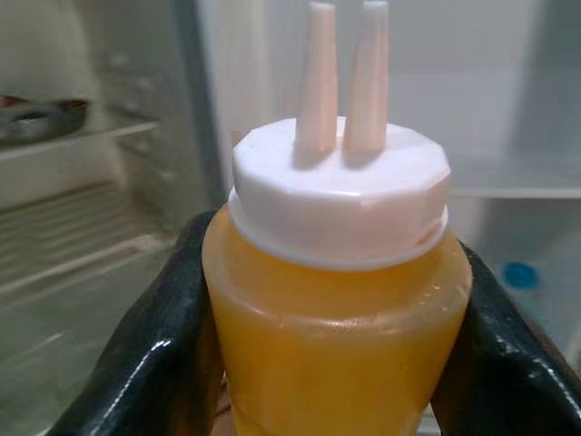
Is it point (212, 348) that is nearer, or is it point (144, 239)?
point (212, 348)

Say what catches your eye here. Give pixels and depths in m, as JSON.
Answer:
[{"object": "yellow squeeze bottle", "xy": [337, 319], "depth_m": 0.054}]

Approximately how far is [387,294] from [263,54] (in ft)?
0.904

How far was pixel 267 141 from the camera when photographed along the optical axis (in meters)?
0.067

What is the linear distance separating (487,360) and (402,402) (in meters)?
0.016

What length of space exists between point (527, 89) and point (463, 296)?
0.296 meters

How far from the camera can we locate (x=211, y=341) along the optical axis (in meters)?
0.063

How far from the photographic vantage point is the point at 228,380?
0.071 meters

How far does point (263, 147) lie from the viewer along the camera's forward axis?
0.064m

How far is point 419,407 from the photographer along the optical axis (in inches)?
2.60

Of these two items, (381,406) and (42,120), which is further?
(42,120)

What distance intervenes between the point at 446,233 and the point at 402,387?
0.088 feet

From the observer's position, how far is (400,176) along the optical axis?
0.182 feet

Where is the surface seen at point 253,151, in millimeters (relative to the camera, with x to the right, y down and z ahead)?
(-6, -11, 63)

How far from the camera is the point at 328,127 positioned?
0.201 feet

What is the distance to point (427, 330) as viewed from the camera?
0.185ft

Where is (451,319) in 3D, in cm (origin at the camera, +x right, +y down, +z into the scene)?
(2.6, 1.6, 5.8)
